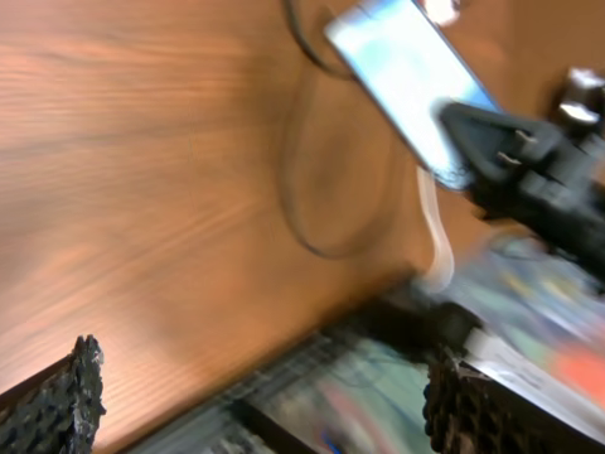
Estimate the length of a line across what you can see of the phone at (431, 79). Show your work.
Physical size ~ 7.6 cm
Edge pixels: (386, 114), (460, 58)
Apparent size = sqrt((460 - 386)**2 + (114 - 58)**2) = 93 px
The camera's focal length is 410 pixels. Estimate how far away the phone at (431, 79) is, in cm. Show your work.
Distance = focal length * physical size / apparent size = 410 * 7.6 / 93 = 33.5 cm
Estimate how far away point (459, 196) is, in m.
0.802
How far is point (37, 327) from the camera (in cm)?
33.4
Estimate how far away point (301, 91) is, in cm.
49.0
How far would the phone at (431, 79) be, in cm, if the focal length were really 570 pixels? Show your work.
Distance = focal length * physical size / apparent size = 570 * 7.6 / 93 = 46.6 cm
